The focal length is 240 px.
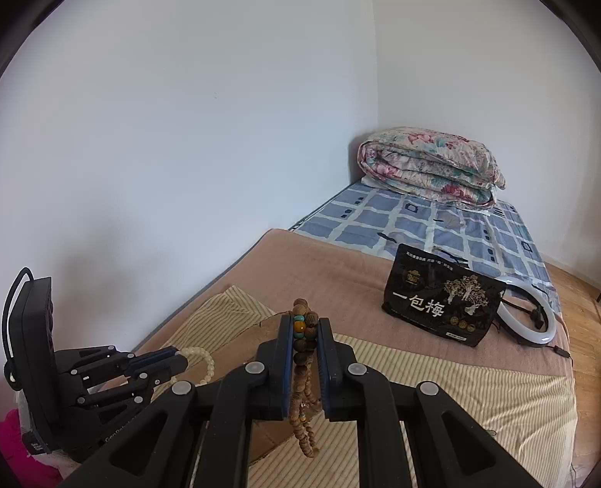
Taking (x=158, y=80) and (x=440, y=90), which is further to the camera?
(x=440, y=90)

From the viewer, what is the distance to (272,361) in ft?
0.258

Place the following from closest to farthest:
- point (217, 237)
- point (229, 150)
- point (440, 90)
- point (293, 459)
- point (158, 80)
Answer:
point (293, 459)
point (158, 80)
point (229, 150)
point (217, 237)
point (440, 90)

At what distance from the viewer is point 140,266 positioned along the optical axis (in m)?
0.396

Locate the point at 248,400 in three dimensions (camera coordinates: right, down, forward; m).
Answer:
(-0.016, 0.047, 0.059)

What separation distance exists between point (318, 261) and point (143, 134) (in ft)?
1.667

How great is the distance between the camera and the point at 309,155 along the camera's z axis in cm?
82.3

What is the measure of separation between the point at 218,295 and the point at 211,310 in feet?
0.134

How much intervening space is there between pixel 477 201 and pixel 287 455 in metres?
1.192

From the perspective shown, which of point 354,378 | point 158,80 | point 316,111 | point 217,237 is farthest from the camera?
point 316,111

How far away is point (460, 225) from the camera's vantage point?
0.816 meters

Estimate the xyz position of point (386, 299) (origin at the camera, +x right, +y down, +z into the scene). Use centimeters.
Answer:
(17.7, 11.2, 45.5)

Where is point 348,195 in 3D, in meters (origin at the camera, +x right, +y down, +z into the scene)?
(0.223, -0.228, 1.071)

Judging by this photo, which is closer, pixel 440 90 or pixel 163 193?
pixel 163 193

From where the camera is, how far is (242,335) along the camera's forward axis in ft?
1.178

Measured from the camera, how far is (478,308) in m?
0.337

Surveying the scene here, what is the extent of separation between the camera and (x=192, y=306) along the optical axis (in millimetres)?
491

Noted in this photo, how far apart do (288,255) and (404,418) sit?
591 mm

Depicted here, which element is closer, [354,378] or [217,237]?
[354,378]

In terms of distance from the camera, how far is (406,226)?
2.599 feet

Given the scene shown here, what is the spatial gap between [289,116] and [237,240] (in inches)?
16.29

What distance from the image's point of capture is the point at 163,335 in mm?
419

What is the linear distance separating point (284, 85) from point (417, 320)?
0.712 meters
